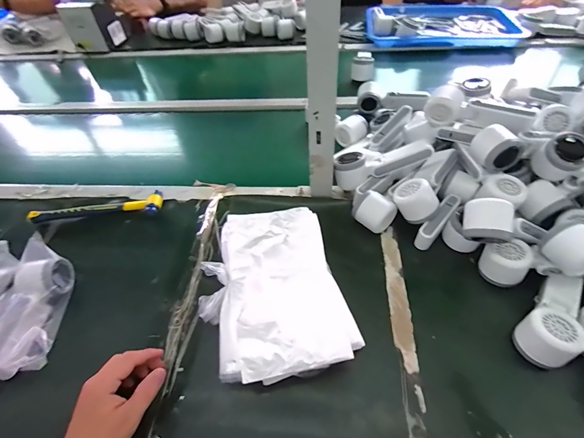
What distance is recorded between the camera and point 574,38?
98.2 centimetres

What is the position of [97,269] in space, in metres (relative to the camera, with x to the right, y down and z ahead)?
(-0.336, 0.087, 0.546)

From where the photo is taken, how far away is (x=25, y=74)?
4.911ft

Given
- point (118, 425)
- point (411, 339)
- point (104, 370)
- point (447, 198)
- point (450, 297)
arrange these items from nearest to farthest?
1. point (118, 425)
2. point (104, 370)
3. point (411, 339)
4. point (450, 297)
5. point (447, 198)

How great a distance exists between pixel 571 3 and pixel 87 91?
6.117 feet

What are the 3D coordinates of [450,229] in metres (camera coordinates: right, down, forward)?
(0.257, 0.018, 0.515)

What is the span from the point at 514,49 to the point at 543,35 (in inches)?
3.61

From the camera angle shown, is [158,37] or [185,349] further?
[158,37]

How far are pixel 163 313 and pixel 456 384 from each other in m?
0.411

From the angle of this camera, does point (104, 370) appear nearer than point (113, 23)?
Yes

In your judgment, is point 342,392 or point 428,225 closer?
point 342,392

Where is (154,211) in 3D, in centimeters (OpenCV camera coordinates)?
(-25.5, -1.5, 58.8)

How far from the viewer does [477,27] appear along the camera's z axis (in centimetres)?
109.3

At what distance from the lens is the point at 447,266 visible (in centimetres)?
50.4

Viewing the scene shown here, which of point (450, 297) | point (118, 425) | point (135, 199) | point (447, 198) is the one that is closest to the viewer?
point (118, 425)

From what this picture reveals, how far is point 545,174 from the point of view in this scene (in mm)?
490

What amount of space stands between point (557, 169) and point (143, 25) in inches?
56.83

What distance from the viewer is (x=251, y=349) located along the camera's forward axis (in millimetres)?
386

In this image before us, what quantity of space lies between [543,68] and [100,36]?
1466mm

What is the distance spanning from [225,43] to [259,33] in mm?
131

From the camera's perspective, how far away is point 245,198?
23.24 inches

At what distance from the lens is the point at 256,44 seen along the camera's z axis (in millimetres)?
1159

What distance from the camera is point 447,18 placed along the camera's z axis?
3.715ft
